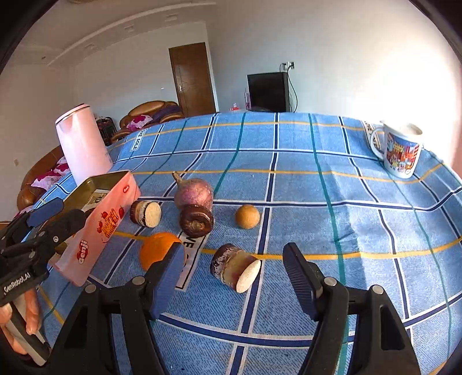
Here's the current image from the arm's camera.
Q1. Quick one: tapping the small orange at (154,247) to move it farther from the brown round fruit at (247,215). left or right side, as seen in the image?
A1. right

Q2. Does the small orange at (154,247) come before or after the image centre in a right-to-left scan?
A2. after

